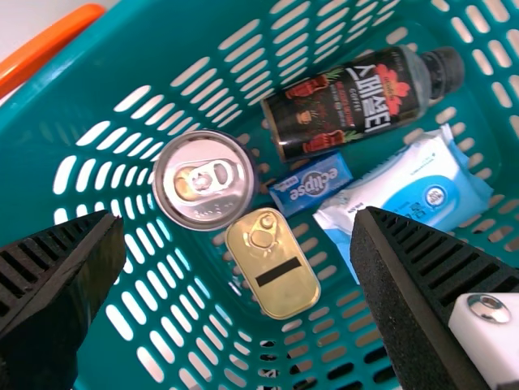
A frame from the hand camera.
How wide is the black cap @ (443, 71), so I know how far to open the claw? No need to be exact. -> 0.03 meters.
